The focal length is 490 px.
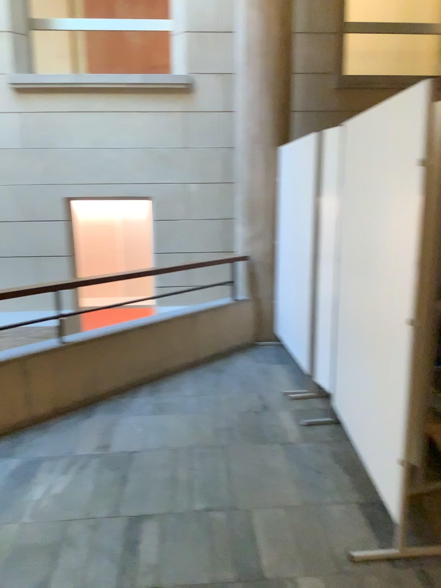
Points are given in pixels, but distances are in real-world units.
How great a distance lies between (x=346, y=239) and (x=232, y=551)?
1.63 metres

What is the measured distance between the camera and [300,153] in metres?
3.62

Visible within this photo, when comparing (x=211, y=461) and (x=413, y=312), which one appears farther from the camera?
(x=211, y=461)

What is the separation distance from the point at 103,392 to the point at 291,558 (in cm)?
212

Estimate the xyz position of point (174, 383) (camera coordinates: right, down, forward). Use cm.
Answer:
(-37, 79, 399)

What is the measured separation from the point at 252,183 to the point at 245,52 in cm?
117

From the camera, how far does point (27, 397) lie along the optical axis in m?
3.38

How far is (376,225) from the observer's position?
2148 mm

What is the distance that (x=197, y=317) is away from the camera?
4539mm

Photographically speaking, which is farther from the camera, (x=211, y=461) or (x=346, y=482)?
(x=211, y=461)

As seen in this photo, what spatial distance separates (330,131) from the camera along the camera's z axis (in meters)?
2.92

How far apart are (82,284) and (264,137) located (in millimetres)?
2256

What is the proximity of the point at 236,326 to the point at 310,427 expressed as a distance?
71.7 inches

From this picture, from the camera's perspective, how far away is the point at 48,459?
286 centimetres

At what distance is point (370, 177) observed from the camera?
224cm

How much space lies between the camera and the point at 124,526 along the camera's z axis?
2.30m

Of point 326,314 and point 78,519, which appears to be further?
point 326,314

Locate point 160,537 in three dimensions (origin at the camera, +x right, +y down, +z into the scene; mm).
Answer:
(-268, 1138, 2223)

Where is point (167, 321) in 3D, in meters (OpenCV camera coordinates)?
(-0.45, 0.30, 4.27)

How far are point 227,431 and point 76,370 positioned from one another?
1.25m

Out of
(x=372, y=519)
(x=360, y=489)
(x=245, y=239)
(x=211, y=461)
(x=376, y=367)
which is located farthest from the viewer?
(x=245, y=239)

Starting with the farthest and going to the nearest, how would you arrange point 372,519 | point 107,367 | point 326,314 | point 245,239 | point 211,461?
1. point 245,239
2. point 107,367
3. point 326,314
4. point 211,461
5. point 372,519

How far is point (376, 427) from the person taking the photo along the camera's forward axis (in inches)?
84.9
